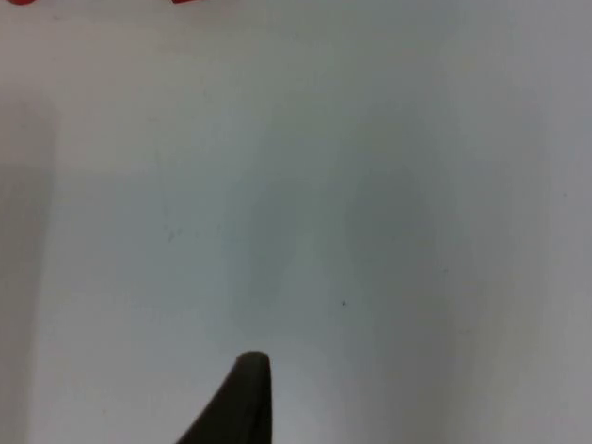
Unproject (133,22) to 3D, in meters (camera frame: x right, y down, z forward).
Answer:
(-0.108, -0.132, 0.387)

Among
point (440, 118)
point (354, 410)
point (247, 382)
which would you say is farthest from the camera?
point (440, 118)

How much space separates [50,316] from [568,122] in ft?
1.10

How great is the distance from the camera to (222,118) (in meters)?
0.37

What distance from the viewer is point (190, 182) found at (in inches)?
14.13

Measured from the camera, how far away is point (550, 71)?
14.45 inches

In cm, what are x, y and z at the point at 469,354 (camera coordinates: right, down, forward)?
(9.9, 7.6, 32.8)

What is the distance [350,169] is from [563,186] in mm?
128

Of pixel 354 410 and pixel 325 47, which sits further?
pixel 325 47

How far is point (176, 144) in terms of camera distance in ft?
1.20

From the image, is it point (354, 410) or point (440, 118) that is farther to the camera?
point (440, 118)

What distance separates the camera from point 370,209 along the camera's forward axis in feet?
1.15

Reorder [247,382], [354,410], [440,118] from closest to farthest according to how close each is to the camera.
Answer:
[247,382]
[354,410]
[440,118]

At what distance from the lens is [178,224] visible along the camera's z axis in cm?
35.3

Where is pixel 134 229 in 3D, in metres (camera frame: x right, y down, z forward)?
(-0.099, 0.005, 0.353)

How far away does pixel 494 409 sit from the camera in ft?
1.05

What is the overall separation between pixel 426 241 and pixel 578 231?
3.49 inches

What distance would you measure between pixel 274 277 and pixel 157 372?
87 millimetres

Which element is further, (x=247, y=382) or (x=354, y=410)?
(x=354, y=410)

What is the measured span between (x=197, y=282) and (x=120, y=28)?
179mm

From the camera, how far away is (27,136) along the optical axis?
0.37m

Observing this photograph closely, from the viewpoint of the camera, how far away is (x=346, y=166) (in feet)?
1.17
